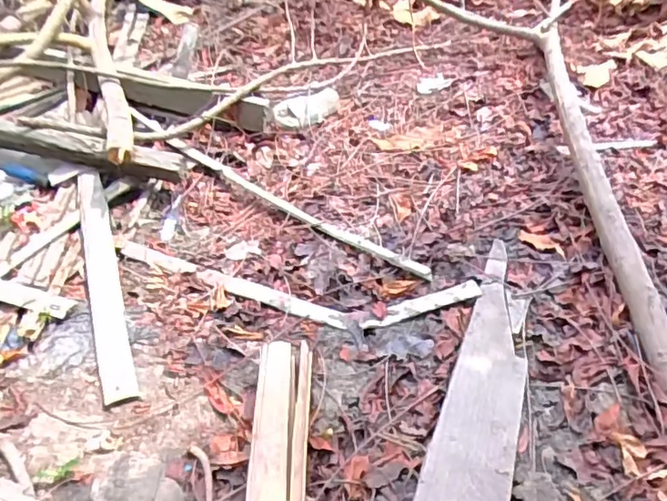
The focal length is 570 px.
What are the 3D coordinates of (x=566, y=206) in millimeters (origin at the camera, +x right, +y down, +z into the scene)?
(445, -84, 1062)

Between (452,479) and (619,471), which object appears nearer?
(452,479)

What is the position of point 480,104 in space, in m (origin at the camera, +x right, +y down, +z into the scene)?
(0.390, -0.389, 1.493)

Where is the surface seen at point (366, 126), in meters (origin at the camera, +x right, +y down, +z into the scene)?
(0.085, -0.320, 1.461)

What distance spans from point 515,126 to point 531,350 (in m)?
0.73

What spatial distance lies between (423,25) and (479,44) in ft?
0.93

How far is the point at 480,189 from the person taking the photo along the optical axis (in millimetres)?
1155

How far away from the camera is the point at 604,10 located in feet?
6.07

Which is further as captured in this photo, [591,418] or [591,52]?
[591,52]

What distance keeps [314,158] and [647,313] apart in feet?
2.61

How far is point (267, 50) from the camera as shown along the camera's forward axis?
1989 mm

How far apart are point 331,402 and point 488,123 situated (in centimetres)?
90.7

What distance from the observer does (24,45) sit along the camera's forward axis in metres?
1.52

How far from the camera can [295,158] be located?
1378 mm

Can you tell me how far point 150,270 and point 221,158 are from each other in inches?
17.57

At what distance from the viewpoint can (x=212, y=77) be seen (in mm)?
1831

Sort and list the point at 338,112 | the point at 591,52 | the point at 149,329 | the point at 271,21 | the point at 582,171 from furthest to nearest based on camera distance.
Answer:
1. the point at 271,21
2. the point at 591,52
3. the point at 338,112
4. the point at 582,171
5. the point at 149,329

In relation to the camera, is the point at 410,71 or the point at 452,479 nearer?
the point at 452,479

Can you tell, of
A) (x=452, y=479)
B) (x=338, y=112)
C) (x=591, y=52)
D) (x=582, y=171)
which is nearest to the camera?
(x=452, y=479)

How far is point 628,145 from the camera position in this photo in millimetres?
1313

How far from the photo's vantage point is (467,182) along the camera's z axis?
1179 mm

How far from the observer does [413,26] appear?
2.05m

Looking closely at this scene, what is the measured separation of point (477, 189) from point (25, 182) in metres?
0.97
